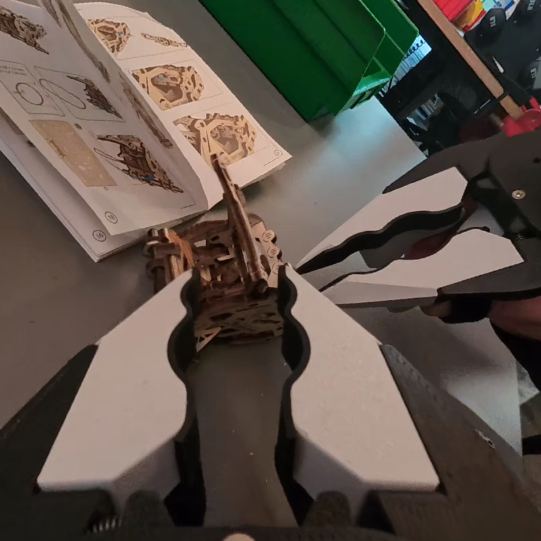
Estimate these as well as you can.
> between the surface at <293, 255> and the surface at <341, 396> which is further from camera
the surface at <293, 255>
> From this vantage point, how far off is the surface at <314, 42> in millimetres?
about 367 mm
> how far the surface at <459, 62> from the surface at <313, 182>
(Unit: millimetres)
about 1494 mm
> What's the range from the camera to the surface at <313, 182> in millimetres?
about 348 mm
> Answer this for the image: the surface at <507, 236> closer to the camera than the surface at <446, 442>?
no
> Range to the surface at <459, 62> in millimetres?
about 1505 mm
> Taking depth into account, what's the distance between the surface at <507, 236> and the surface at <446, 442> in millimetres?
about 156 mm
